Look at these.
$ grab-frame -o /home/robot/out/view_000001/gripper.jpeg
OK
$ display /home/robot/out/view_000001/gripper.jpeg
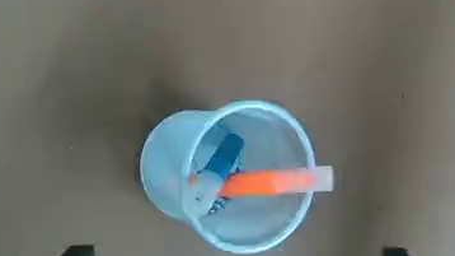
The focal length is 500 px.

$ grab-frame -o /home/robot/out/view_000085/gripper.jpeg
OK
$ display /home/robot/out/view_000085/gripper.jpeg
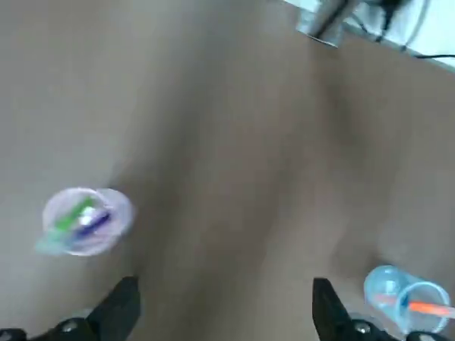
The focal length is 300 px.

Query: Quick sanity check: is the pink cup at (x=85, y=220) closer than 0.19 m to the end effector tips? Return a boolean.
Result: False
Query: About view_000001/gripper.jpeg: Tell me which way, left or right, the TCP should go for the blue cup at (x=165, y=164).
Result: Left
